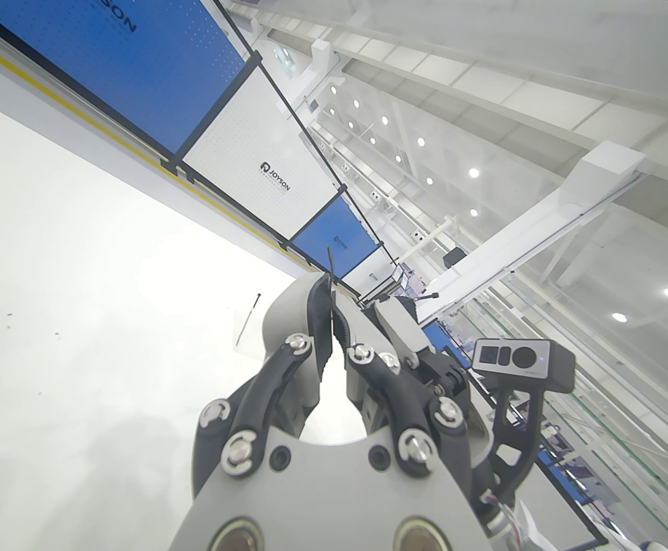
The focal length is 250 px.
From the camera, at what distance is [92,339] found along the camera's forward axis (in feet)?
0.674

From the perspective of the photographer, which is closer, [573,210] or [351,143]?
[573,210]

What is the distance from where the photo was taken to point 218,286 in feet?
1.318

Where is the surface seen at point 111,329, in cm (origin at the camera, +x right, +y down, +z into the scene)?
(-20.8, 3.7, 22.4)

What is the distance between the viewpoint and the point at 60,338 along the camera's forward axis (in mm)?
187

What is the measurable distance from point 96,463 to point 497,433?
309 mm

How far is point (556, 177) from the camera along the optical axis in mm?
2793

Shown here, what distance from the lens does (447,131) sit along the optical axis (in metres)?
3.765

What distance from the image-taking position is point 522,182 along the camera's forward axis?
3203 mm

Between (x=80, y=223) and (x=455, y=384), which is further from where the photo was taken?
(x=80, y=223)

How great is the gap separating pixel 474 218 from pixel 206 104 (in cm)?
440.2

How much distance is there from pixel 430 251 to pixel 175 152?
14.173 feet

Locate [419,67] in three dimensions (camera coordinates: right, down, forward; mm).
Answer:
(1406, -3453, 3571)

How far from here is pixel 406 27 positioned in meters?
3.498

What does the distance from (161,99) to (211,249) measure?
6.603ft

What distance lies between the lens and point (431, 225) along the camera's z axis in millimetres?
4827

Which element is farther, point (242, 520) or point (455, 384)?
point (455, 384)

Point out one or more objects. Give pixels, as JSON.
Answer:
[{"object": "black zip tie", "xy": [330, 260]}]
